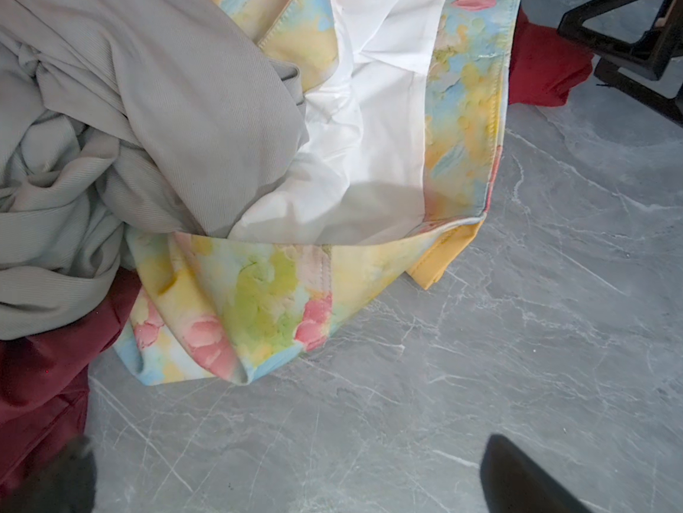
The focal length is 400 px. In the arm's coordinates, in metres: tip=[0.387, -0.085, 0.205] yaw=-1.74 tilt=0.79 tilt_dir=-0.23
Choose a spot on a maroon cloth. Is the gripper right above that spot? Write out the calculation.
Maroon cloth: pixel (550, 63)
Spot straight below the gripper: (274, 406)
Offset right in the image ≈ 0.230 m
Offset up in the image ≈ 0.248 m
Image right, in the arm's axes = (cos(yaw), sin(yaw)) = (cos(-1.74), sin(-1.74)) = (-0.168, -0.986)
Image up, in the arm's axes = (-sin(yaw), cos(yaw)) = (0.986, -0.168)
Move = offset right · image right + offset up · image up = 0.230 · (-0.168, -0.986) + 0.248 · (0.986, -0.168) = (0.206, -0.268) m
Target = tip + move = (0.387, -0.085) + (0.206, -0.268) = (0.593, -0.353) m
Length of the move = √(0.206² + (-0.268)²) = 0.338 m
Lined up (within 0.02 m)? 0.338 ≥ 0.02, so no
